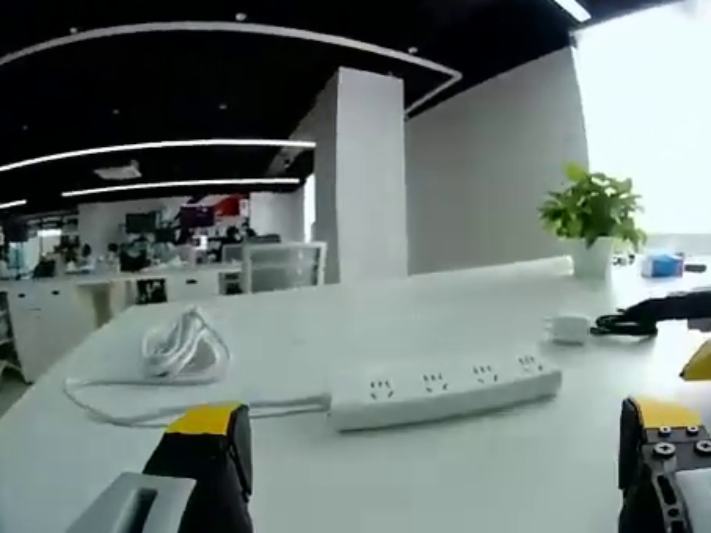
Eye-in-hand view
Which one is closer up, the spot at pixel (x=338, y=377) or the charger seen at (x=567, y=328)?
Answer:
the spot at pixel (x=338, y=377)
How far from the camera would you say the desk seen at (x=429, y=518) is?
Answer:
140 mm
Which is further off, the strip seen at (x=444, y=389) or the spot at pixel (x=619, y=170)?
Answer:
the spot at pixel (x=619, y=170)
